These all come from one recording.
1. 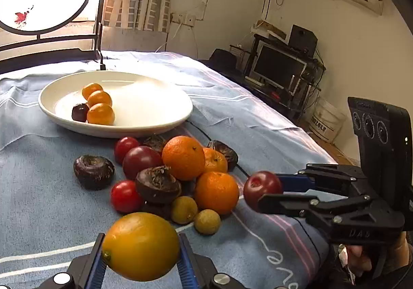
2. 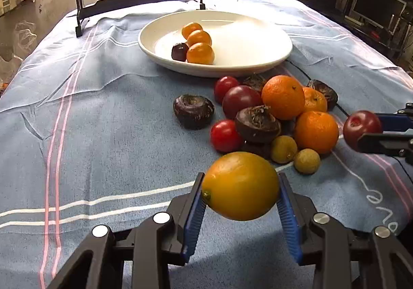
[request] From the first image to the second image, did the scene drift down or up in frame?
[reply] Up
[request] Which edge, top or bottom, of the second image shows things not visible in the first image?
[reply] Bottom
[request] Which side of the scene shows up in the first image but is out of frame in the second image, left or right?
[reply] Right
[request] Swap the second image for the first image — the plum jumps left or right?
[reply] Left
